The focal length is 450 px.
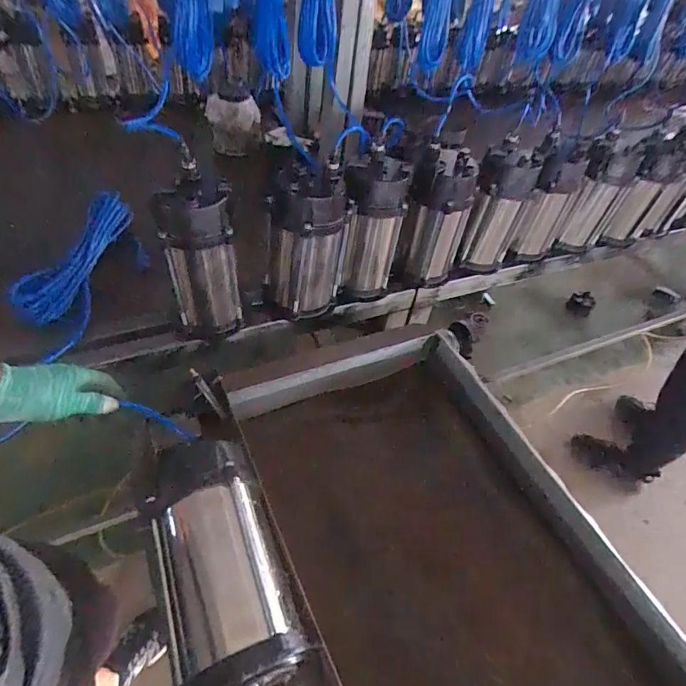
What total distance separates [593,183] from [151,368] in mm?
963

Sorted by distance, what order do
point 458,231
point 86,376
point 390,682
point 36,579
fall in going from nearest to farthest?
point 36,579 → point 86,376 → point 390,682 → point 458,231

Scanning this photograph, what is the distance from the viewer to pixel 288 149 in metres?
1.132

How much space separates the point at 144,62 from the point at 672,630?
1535mm

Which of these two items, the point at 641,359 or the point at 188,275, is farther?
the point at 641,359

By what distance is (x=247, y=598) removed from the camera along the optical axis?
45.1 cm

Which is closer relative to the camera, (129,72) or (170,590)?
(170,590)

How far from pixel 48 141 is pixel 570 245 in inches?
59.11

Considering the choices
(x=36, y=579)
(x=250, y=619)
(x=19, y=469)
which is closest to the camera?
(x=36, y=579)

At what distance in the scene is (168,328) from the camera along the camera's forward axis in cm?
79.9

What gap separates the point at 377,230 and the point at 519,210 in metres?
0.313

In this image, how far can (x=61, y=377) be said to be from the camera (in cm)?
52.6

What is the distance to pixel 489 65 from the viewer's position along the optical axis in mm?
1626

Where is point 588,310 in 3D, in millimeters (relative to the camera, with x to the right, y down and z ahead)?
(1109, -146, 2013)

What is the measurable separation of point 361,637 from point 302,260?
61.9 centimetres

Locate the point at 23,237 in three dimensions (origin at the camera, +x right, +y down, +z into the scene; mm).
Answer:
(-932, -309, 1303)

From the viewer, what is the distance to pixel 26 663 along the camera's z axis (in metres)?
0.333

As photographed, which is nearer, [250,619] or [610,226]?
[250,619]

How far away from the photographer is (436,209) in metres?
0.810

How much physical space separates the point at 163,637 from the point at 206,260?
3.016ft

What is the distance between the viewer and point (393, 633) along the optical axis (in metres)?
0.715

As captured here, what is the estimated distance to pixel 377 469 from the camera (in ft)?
2.673

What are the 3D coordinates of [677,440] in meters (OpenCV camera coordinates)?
(1.014, 0.296, 1.352)
